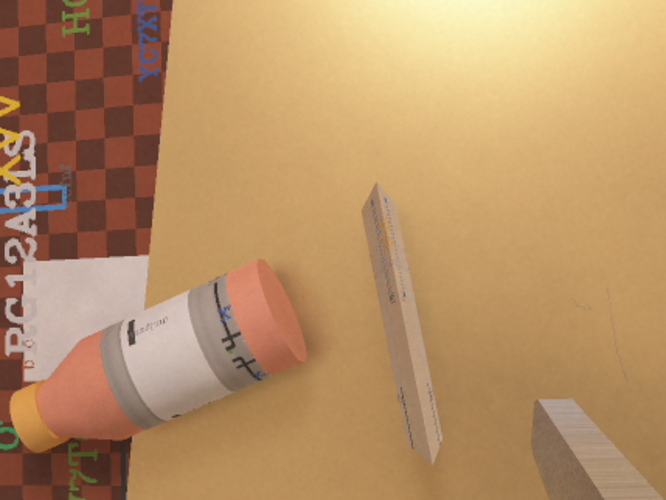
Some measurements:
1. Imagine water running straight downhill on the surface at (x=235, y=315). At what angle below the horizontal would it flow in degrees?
8°.
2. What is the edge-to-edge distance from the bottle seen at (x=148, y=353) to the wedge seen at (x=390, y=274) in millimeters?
36 millimetres.
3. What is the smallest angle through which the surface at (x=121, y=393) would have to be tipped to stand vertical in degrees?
73°.
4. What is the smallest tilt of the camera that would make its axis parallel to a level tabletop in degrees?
80°.
